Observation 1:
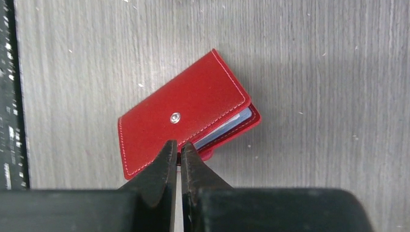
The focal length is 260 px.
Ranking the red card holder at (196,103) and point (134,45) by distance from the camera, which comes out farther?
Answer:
point (134,45)
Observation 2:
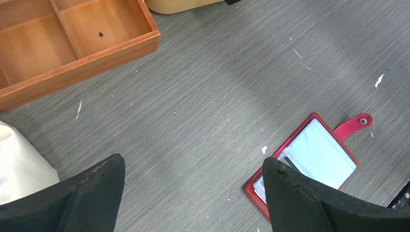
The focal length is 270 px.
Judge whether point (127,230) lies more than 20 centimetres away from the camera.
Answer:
yes
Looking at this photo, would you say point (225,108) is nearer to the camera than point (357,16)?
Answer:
yes
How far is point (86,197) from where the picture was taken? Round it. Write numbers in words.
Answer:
nine centimetres
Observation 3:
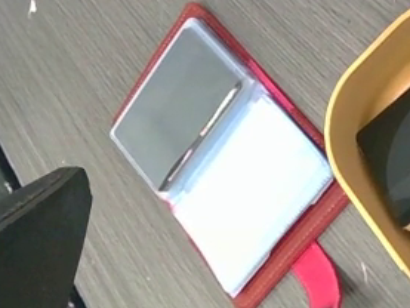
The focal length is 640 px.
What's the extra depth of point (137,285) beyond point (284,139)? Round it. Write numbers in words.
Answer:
eight centimetres
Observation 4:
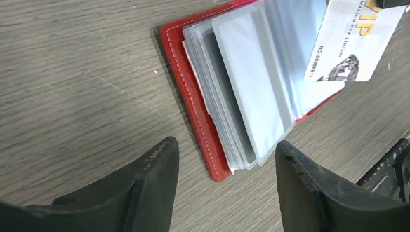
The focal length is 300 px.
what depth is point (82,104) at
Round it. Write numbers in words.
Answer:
fifteen centimetres
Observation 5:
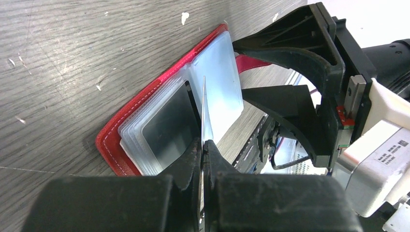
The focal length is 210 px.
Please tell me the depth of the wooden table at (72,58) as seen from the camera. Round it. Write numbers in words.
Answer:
nine centimetres
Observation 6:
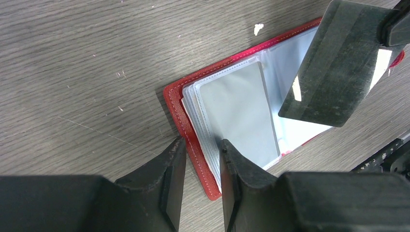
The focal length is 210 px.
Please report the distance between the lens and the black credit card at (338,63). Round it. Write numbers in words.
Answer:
thirteen centimetres
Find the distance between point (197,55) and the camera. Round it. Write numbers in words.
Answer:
fifteen centimetres
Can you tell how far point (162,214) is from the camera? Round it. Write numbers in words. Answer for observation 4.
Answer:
eleven centimetres
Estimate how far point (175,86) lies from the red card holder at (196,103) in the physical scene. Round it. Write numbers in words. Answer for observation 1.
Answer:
three centimetres
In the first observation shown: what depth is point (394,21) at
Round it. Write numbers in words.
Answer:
twenty-one centimetres
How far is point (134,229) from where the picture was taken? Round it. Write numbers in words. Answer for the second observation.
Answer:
thirty centimetres
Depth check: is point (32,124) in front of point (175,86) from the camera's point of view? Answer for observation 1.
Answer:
no
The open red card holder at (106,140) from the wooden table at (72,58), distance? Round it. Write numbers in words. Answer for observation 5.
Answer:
four centimetres
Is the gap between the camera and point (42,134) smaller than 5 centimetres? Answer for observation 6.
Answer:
no
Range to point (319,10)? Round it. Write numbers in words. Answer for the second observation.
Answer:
forty-two centimetres
